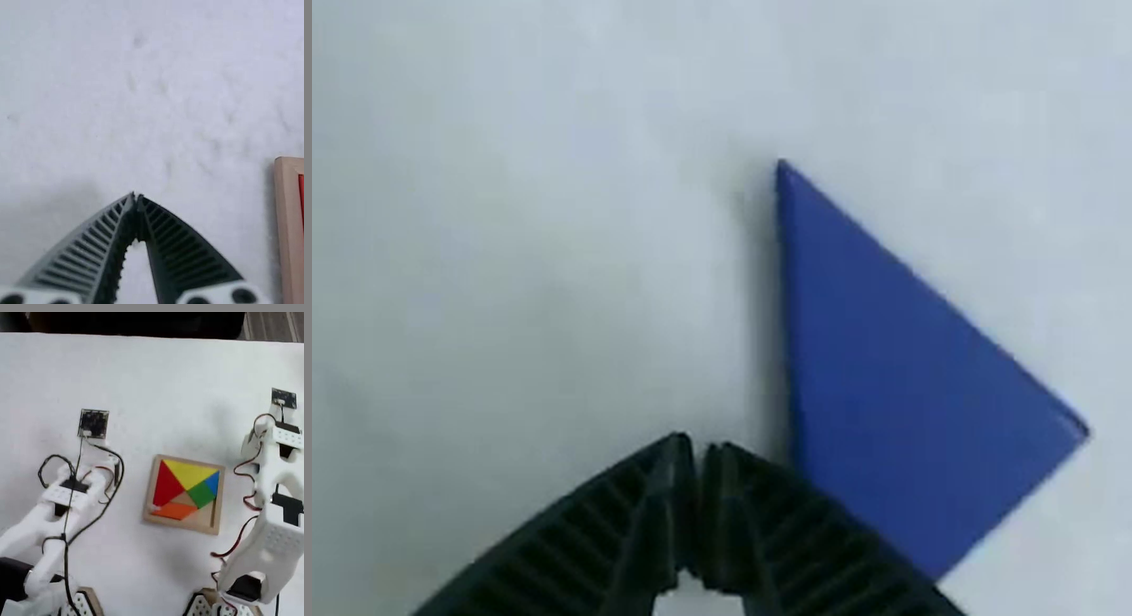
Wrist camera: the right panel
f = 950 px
How far is the blue triangle at (903, 383) from where the picture was taken? Round it.
Answer: 5 in
Looking at this photo, what's the depth of point (772, 328)? Round it.
Answer: 5 in
What is the distance between the camera and point (478, 249)? Round it.
Answer: 5 in
What's the camera depth reading for point (543, 241)? Round it.
Answer: 5 in
